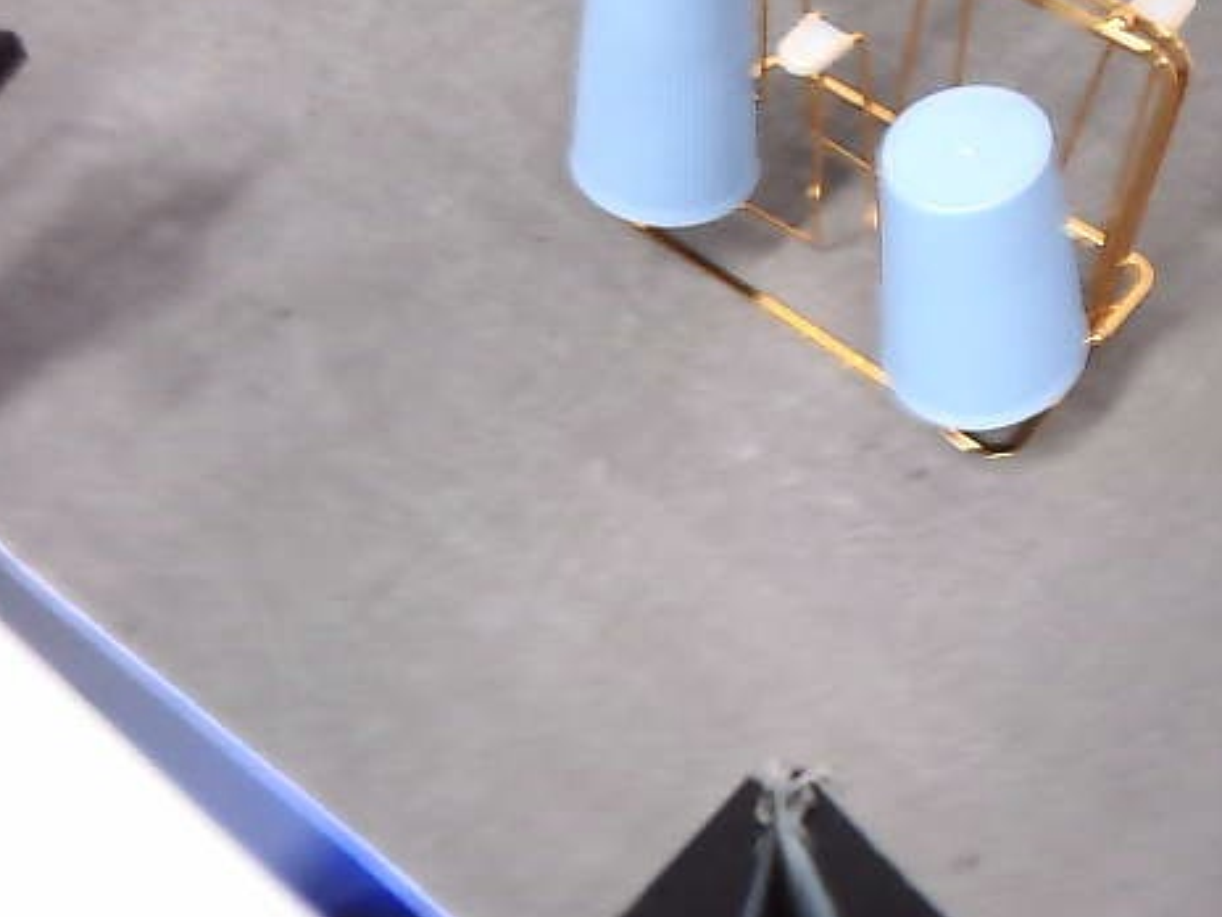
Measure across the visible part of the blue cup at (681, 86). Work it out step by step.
Physical size ~ 6.7 cm
Edges: (578, 86), (754, 86)
Size in pixels = 754 - 578 = 176 px
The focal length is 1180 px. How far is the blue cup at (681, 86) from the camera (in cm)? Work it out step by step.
Distance from the camera = focal length * physical size / size in pixels = 1180 * 6.7 / 176 = 44.9 cm
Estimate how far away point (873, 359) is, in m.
0.530
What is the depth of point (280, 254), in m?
0.554
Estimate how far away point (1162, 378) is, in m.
0.526
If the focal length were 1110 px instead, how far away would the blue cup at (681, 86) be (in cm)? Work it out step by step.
Distance from the camera = focal length * physical size / size in pixels = 1110 * 6.7 / 176 = 42.3 cm
